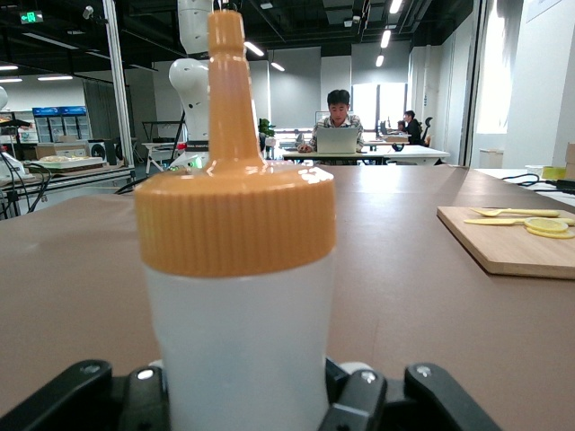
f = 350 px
how far away is the point at [447, 259] from the camera in this shot Answer: Roughly 475 mm
which one closer to camera, the bottle @ [238, 296] or the point at [419, 304]? Answer: The bottle @ [238, 296]
Identify the one closer to the camera: the point at [298, 285] or the point at [135, 392]. Answer: The point at [298, 285]
What distance separates the point at [247, 69] from the camera? Answer: Roughly 90 mm
Give me the depth of the point at [260, 280]. Answer: Roughly 77 mm
What distance separates the point at [248, 325] from the camera? Answer: Roughly 79 mm
